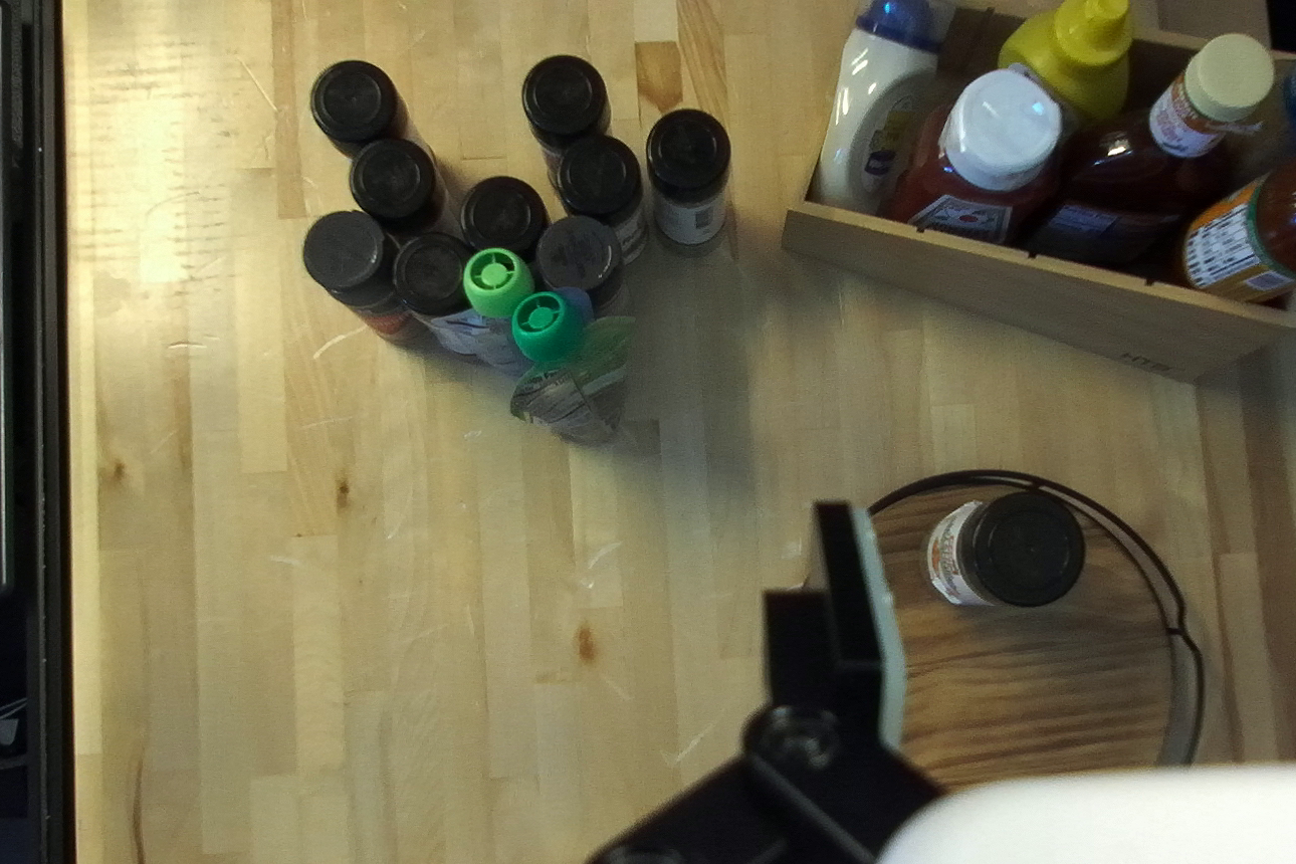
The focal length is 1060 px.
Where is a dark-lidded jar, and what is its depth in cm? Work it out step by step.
Location: (345, 250)
Endpoints: (316, 222), (422, 328)
Apparent size = √((422 − 316)² + (328 − 222)²) = 150 px
Actual size ≈ 8.2 cm
Distance = focal length × actual size / apparent size = 1060 × 8.2 / 150 = 57.9 cm
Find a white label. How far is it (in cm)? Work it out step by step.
Location: (974, 220)
Endpoints: (920, 210), (1009, 225)
Apparent size = √((1009 − 920)² + (225 − 210)²) = 90 px
Actual size ≈ 4.9 cm
Distance = focal length × actual size / apparent size = 1060 × 4.9 / 90 = 57.7 cm
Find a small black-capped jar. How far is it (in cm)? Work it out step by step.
Location: (358, 106)
Endpoints: (339, 62), (371, 141)
Apparent size = √((371 − 339)² + (141 − 62)²) = 85 px
Actual size ≈ 4.3 cm
Distance = focal length × actual size / apparent size = 1060 × 4.3 / 85 = 53.6 cm
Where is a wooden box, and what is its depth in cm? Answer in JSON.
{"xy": [1128, 317], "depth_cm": 59.0}
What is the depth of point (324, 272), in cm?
53.7
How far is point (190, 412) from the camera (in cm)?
64.0
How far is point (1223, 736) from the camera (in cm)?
64.4
